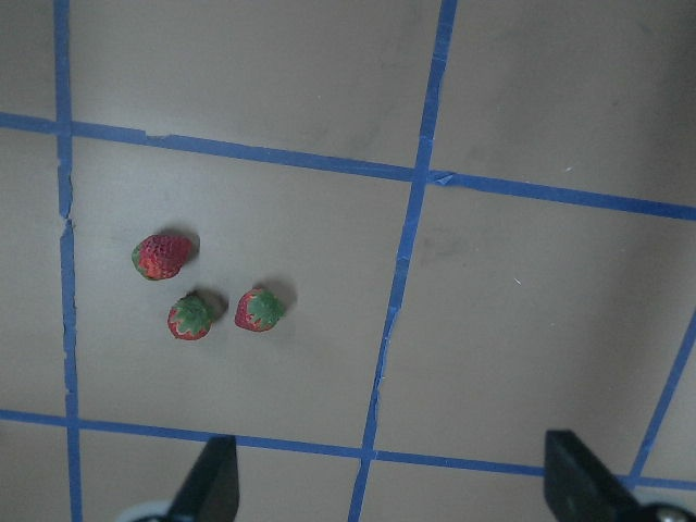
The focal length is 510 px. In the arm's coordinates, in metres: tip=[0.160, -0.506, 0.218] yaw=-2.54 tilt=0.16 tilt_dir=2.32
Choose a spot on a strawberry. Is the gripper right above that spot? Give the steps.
Strawberry: pixel (259, 309)
Where the gripper would land: (361, 264)
Error right in the image ≈ -0.072 m
Error up in the image ≈ -0.023 m
Image right, in the arm's axes = (cos(yaw), sin(yaw)) = (cos(-2.54), sin(-2.54)) = (-0.824, -0.566)
Image up, in the arm's axes = (-sin(yaw), cos(yaw)) = (0.566, -0.824)
Move = error right × image right + error up × image up = -0.072 × (-0.824, -0.566) + (-0.023) × (0.566, -0.824) = (0.046, 0.060) m
Goal = tip + move = (0.160, -0.506) + (0.046, 0.060) = (0.206, -0.446) m
Length of the move = √(0.046² + 0.060²) = 0.076 m
Lined up (within 0.02 m)? 0.076 ≥ 0.02, so no
